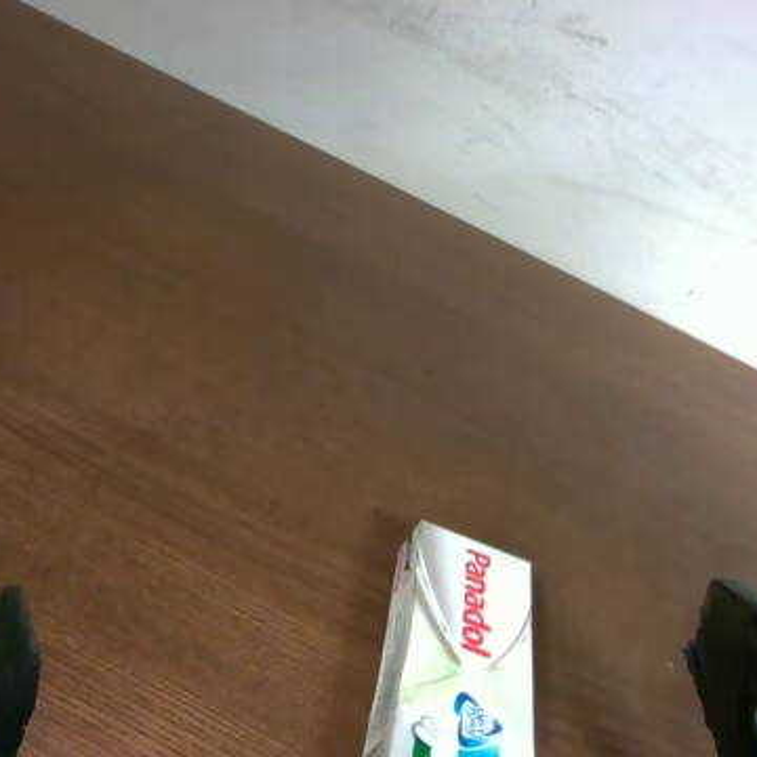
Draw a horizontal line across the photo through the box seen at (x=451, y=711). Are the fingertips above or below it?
above
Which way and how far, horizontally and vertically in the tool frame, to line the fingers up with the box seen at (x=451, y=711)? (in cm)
right 2.6, down 12.3
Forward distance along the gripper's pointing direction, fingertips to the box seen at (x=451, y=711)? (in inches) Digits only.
3.2
